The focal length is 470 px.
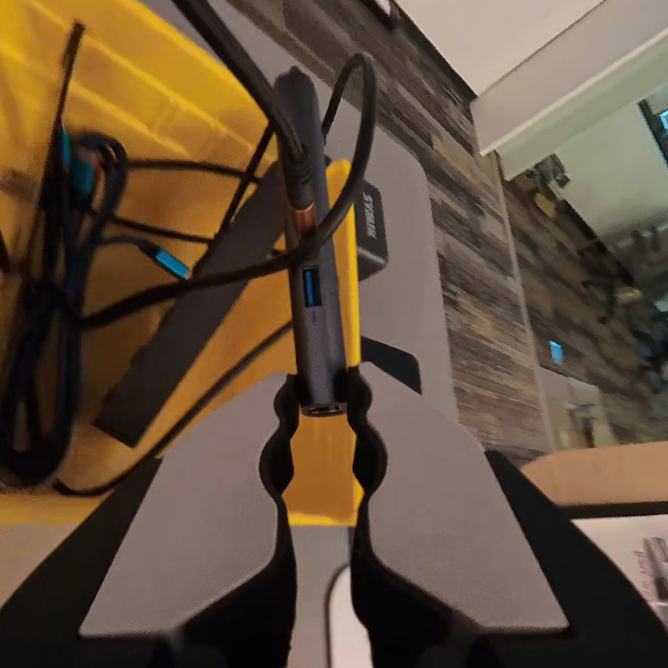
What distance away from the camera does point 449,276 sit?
90.14 inches

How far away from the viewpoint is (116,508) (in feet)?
0.258

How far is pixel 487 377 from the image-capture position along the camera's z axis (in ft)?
7.350

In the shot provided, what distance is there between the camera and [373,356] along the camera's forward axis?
42.4 centimetres

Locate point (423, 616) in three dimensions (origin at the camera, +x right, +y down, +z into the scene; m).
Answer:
(0.013, 0.040, 0.061)

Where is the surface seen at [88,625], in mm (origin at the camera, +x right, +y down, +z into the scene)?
(-34, 40, 58)

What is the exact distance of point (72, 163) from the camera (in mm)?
238

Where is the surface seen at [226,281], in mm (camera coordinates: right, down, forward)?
(-42, -18, 185)

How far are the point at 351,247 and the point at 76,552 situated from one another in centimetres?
22.1

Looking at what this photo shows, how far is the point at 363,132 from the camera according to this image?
0.153m

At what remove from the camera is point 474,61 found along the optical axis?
3.071 m

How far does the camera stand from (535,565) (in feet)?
0.223

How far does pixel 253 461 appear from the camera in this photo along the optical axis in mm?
91

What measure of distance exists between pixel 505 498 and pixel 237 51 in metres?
0.103
